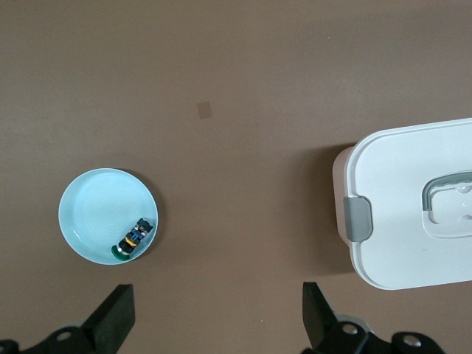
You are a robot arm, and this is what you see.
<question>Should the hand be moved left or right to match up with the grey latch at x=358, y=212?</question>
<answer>right</answer>
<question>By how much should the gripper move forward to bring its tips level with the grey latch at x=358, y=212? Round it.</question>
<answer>24 cm</answer>
